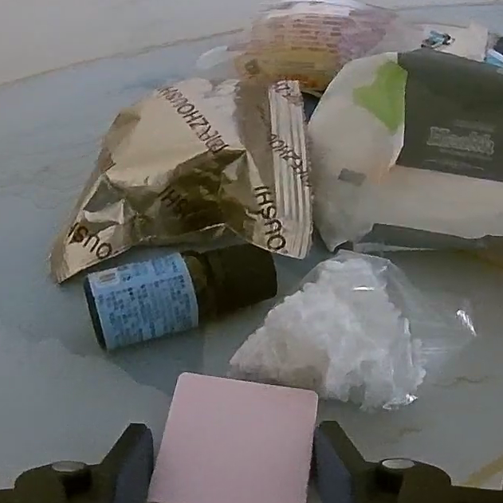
I'm wondering whether the small dark bottle is less wide than 0.05 metres. (Y/N)
=> Y
Estimate the camera's range to the small dark bottle. I need it in m. A rough figure will do.
=> In this image, the depth of the small dark bottle is roughly 0.18 metres.
What's the end-to-end length of the small dark bottle, in m? A rough figure will do.
=> In the real world, the longest dimension of the small dark bottle is about 0.06 metres.
The small dark bottle at 139,301 from the foil packet at 200,161, distance, in m? A rough figure will do.
=> The direct distance between the small dark bottle at 139,301 and the foil packet at 200,161 works out to 0.05 metres.
